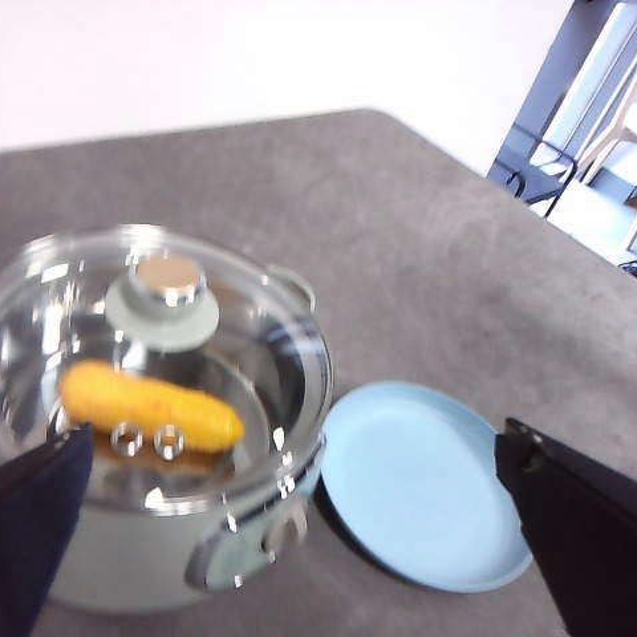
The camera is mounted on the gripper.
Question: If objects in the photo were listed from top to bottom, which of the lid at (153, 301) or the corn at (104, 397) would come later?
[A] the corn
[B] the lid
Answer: A

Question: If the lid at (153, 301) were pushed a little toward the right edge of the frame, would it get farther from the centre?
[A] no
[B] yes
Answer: A

